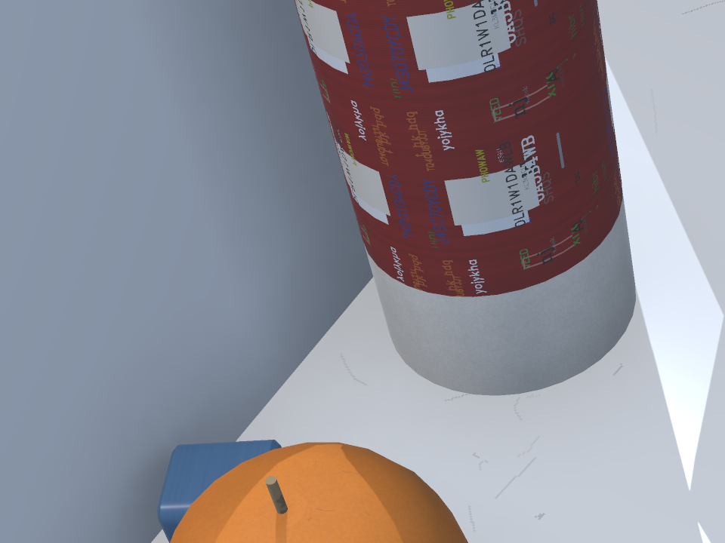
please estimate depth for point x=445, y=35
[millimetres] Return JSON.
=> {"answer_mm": 372}
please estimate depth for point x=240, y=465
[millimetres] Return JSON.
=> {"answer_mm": 370}
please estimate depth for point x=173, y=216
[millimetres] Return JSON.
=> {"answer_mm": 416}
